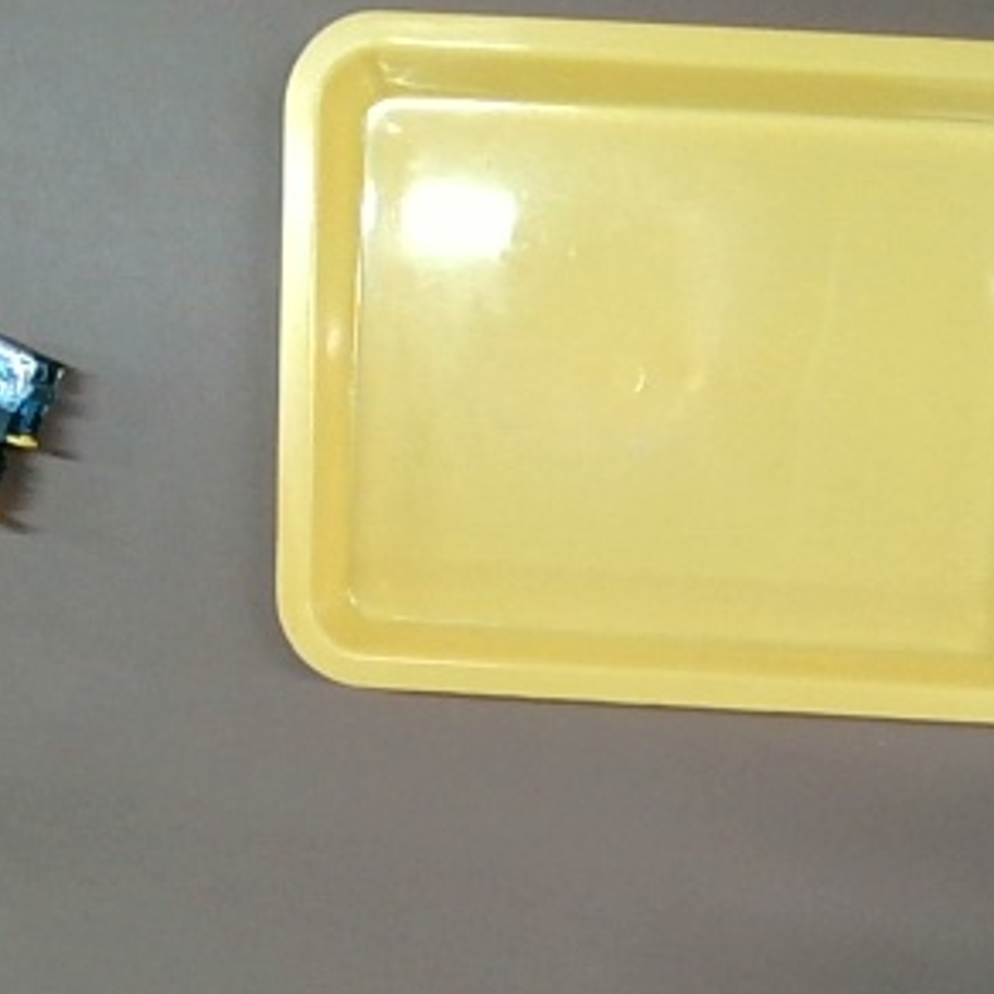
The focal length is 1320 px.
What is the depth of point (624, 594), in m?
0.57
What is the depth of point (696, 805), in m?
0.58
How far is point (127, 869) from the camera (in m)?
0.59
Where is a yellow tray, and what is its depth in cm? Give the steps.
Position in the image: (699, 345)
Opposite edges: (684, 702), (720, 29)
Apparent size = √((720 - 684)² + (702 - 29)²) = 674 px
Actual size ≈ 26.5 cm
Distance from the camera = focal length · actual size / apparent size = 1320 · 26.5 / 674 = 51.9 cm
